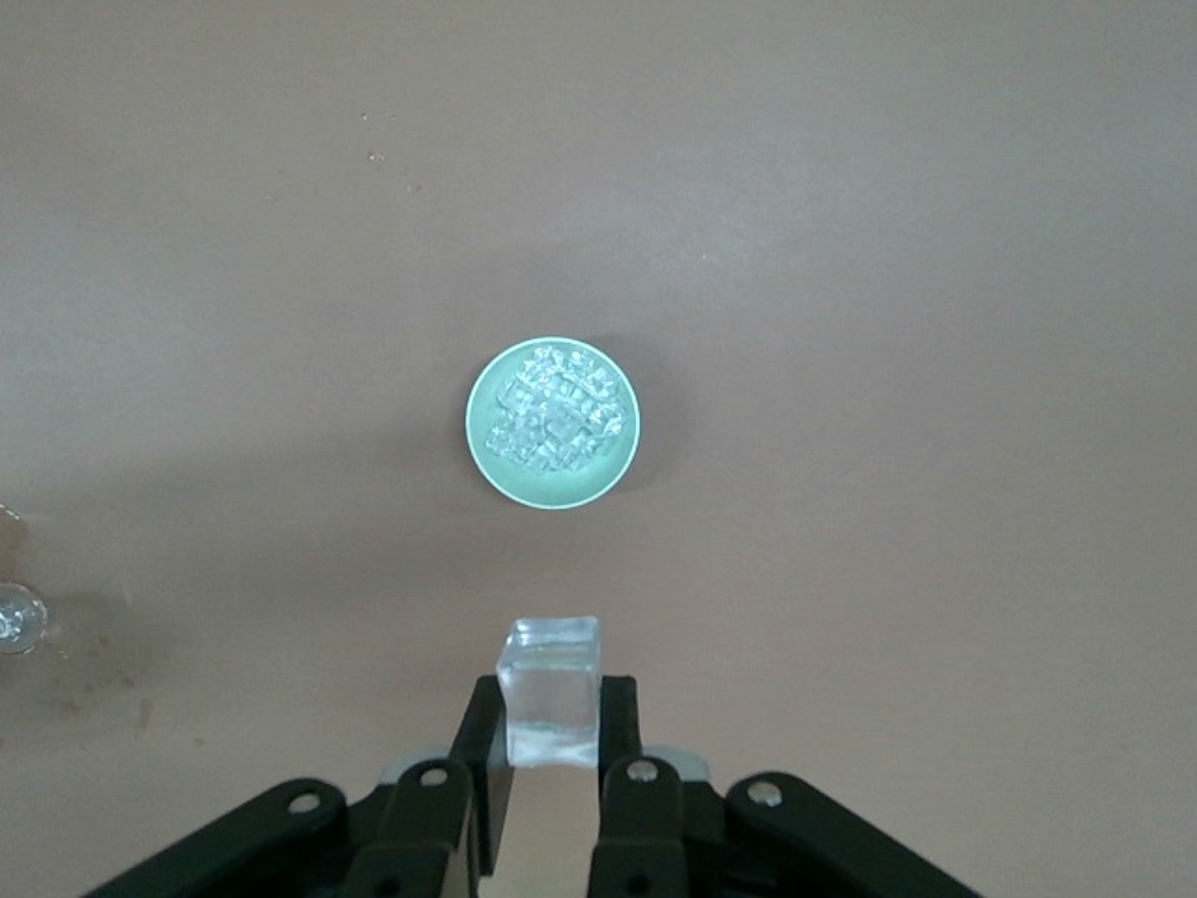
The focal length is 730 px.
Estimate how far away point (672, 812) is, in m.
0.106
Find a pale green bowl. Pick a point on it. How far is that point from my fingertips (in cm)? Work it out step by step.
Where the fingertips would meet: pixel (555, 715), depth ~ 16.4 cm
Pale green bowl: pixel (479, 444), depth ~ 57.1 cm
Forward = object depth - fingertip depth = 57.1 - 16.4 = 40.7 cm
Right of the fingertips ~ -8.6 cm
Down from the fingertips ~ -6.6 cm
Distance = sqrt(forward**2 + right**2 + down**2) = sqrt(40.7**2 + (-8.6)**2 + (-6.6)**2) = 42.1 cm
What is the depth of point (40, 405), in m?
0.604
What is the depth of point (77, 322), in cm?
59.2
